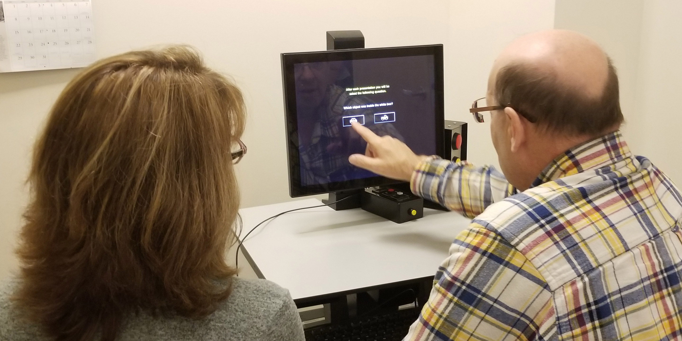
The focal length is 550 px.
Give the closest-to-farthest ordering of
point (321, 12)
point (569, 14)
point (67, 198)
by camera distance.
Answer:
1. point (67, 198)
2. point (569, 14)
3. point (321, 12)

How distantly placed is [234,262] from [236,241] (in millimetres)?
450

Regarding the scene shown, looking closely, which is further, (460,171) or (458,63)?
(458,63)

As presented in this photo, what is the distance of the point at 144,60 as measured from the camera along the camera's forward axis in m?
0.82

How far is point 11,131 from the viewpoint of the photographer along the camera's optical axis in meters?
2.29

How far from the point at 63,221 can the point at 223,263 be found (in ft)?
0.79

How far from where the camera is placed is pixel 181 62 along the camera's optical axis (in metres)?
0.85

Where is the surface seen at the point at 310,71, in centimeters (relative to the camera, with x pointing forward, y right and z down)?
(158, -9, -28)

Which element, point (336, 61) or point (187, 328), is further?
point (336, 61)

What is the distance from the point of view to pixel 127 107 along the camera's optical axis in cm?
76

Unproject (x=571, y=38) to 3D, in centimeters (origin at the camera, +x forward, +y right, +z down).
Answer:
(110, 46, -26)

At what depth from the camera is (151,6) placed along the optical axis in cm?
235

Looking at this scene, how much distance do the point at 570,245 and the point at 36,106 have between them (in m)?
2.19

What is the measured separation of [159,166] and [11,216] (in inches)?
77.7

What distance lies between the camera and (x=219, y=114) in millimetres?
852

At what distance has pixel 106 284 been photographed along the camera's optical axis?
77 cm

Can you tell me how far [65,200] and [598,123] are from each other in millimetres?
934

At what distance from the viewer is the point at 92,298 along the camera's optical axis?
781mm

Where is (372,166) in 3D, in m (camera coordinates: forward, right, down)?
(1.65, 0.09, -0.01)

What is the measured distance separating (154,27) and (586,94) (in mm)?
1889

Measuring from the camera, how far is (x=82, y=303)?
784mm

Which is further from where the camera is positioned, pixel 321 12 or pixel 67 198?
pixel 321 12

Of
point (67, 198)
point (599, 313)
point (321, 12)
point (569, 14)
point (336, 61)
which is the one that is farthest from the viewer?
point (321, 12)
